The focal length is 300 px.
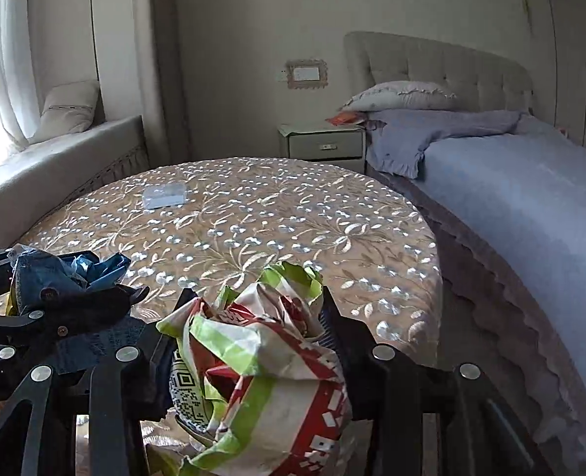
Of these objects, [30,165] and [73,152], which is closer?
[30,165]

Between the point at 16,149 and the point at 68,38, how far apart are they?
0.70 m

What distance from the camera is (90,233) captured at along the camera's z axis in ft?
1.47

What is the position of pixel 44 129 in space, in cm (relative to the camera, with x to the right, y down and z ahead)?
(-127.5, -56.2, 109.7)

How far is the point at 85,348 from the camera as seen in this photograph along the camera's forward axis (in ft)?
0.36

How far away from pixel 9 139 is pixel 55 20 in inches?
30.35

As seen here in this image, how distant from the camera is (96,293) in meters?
0.12

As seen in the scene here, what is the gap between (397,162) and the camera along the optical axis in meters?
1.30

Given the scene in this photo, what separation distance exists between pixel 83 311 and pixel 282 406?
0.10 meters

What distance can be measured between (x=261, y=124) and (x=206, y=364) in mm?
1957

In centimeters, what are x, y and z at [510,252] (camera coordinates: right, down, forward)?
(63.8, 5.0, 70.9)

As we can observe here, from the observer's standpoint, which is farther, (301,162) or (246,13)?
(246,13)

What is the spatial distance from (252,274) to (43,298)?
258 mm

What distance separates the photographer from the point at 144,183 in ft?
2.17

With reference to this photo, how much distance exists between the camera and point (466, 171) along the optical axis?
90.6 cm

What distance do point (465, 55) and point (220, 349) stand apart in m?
2.57

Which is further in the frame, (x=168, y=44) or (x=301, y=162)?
(x=168, y=44)

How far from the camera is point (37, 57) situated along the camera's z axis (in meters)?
1.04

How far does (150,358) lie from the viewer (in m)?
0.07

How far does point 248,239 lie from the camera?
1.378 ft

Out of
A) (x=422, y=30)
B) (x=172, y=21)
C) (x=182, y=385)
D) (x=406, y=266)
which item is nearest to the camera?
(x=182, y=385)

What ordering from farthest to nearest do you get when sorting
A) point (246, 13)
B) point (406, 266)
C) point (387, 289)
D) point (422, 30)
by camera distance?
point (422, 30) > point (246, 13) > point (406, 266) > point (387, 289)

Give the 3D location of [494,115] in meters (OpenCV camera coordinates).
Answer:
(1.298, -0.730, 1.473)
